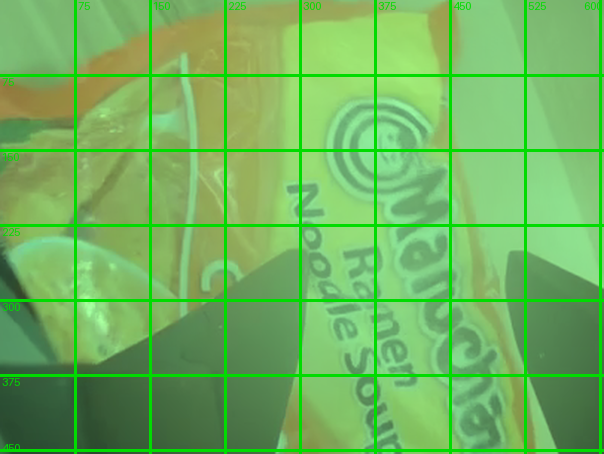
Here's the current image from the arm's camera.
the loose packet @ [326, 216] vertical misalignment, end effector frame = 1.5 centimetres up
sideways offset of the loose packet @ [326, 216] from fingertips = 1.7 centimetres left
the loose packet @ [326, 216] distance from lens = 10.1 centimetres
